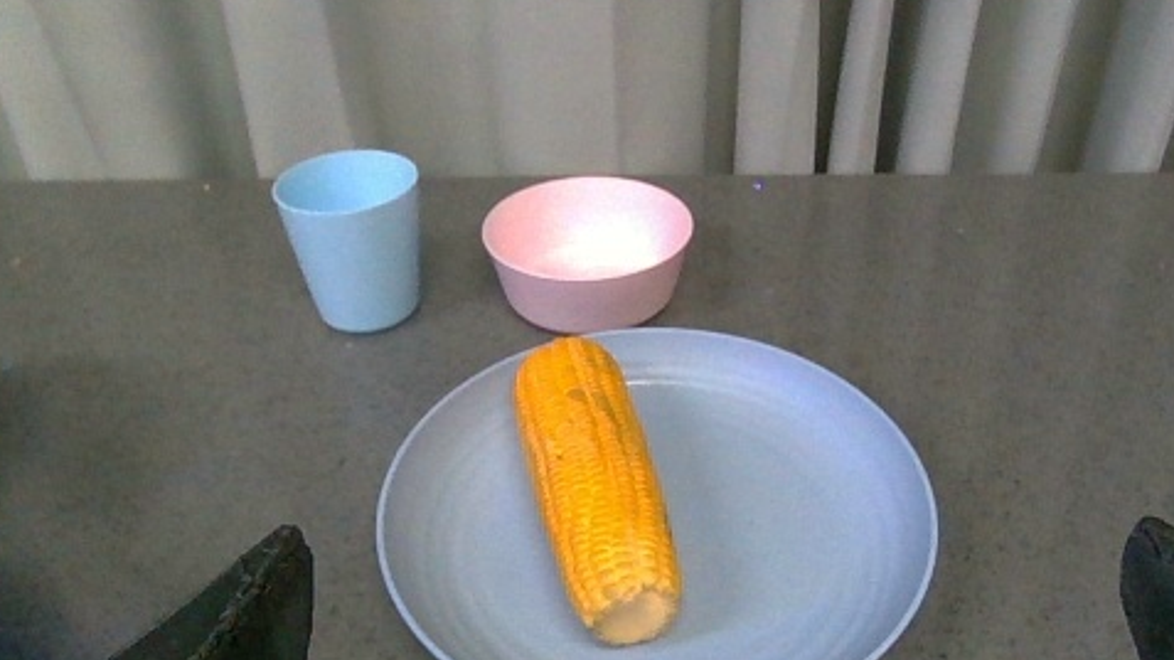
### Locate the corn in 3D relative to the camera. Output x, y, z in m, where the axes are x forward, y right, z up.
(0.376, -0.016, -0.052)

